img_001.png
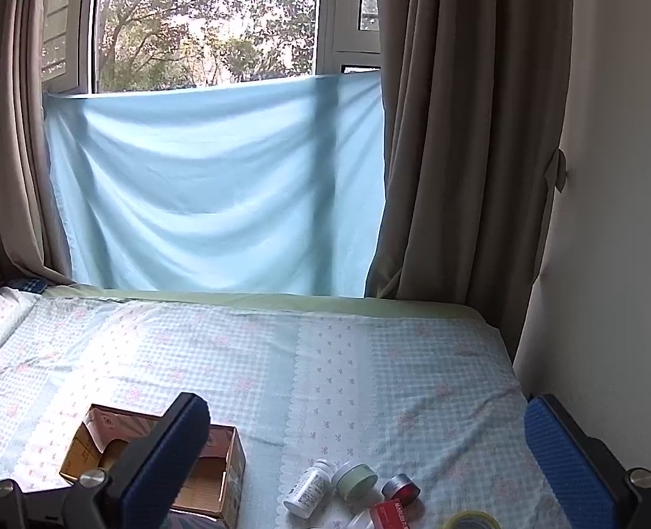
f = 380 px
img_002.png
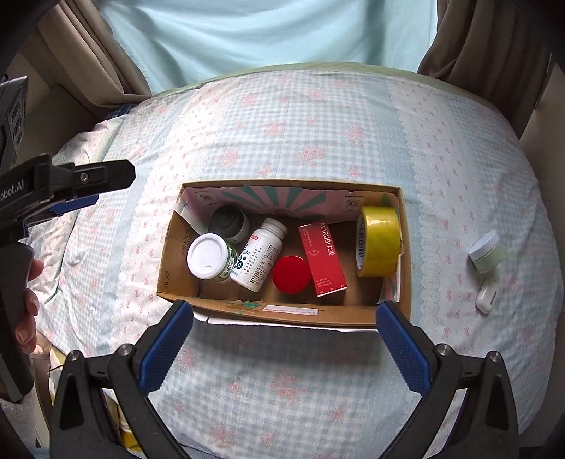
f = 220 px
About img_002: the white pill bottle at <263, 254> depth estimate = 30.2 cm
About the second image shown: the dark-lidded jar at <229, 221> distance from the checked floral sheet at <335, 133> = 27.7 cm
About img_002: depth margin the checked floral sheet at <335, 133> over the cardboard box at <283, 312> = 15.4 cm
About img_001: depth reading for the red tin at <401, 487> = 49.2 cm
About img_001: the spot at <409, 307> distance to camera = 90.1 cm
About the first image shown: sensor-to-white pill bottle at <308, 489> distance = 52.2 cm
